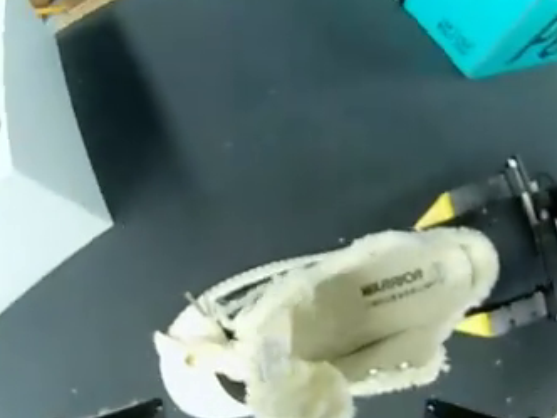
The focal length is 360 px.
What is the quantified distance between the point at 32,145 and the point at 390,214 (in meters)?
0.279

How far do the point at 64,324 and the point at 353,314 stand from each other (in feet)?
0.820

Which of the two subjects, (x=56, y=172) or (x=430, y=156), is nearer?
(x=56, y=172)

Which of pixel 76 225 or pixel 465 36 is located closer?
pixel 76 225

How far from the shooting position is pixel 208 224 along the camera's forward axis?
0.290 meters

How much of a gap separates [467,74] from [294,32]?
19.0cm

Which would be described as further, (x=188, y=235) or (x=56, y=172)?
(x=188, y=235)

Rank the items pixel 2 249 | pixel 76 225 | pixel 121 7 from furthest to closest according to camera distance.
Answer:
pixel 121 7 > pixel 76 225 > pixel 2 249

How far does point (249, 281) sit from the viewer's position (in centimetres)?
25.7

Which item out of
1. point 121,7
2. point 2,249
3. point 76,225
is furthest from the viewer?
point 121,7

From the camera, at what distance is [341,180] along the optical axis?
303mm

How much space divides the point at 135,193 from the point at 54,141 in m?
0.090

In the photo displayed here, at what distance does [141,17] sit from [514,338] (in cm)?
52.6

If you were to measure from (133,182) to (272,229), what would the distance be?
132mm

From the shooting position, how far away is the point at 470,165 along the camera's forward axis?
1.024 feet

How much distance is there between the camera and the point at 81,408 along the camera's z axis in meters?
0.241

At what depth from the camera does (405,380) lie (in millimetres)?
168

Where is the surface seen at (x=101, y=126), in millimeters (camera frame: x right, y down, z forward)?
(-173, -89, 315)

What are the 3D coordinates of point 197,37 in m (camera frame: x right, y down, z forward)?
(-0.087, -0.189, 0.346)

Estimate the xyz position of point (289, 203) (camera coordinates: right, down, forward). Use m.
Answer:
(0.009, -0.004, 0.296)

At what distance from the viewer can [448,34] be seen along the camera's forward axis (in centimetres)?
32.4

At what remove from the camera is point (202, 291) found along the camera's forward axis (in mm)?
273

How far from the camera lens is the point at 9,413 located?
23.3 centimetres
